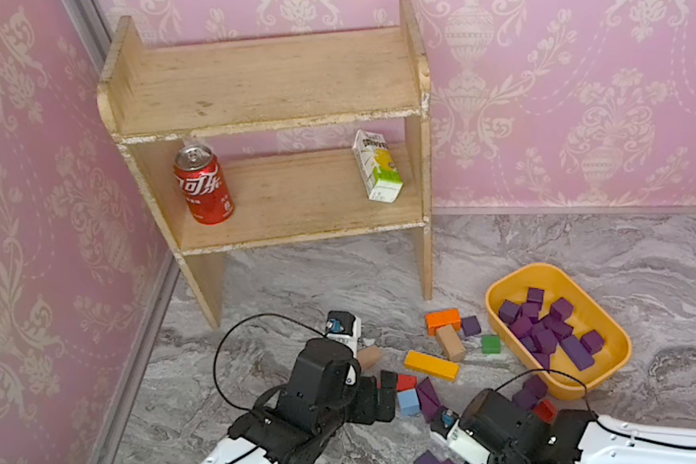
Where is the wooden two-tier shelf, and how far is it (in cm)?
(286, 197), 96.0 cm
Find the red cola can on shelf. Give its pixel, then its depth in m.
(207, 193), 0.858 m
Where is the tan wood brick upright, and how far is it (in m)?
(448, 338), 1.011 m
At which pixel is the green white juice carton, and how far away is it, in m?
(380, 175), 0.912 m
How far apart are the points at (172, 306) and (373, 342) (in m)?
0.389
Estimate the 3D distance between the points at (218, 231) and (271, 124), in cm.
24.5
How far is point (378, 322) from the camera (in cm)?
105.9
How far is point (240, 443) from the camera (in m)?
0.584
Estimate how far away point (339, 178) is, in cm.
99.4
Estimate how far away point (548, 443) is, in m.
0.630
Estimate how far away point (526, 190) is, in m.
1.222
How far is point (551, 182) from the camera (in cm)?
120.8
